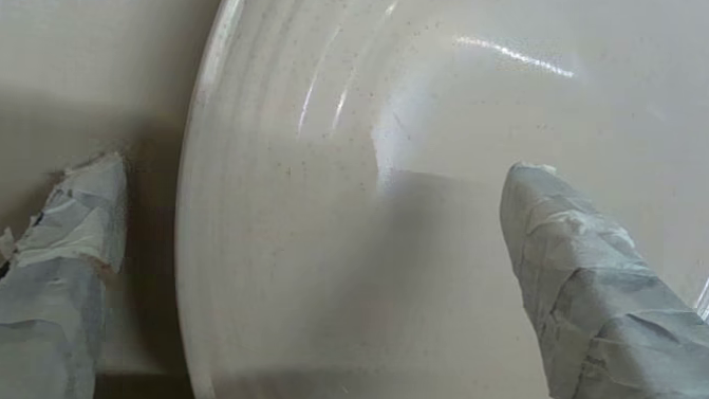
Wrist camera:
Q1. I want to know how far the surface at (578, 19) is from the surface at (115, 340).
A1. roughly 13.2 cm

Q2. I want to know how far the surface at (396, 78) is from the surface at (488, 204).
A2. roughly 4.1 cm

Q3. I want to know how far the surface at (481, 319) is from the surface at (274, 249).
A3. roughly 6.3 cm

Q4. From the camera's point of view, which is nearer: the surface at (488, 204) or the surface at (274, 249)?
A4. the surface at (274, 249)

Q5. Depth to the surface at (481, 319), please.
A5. roughly 17.5 cm

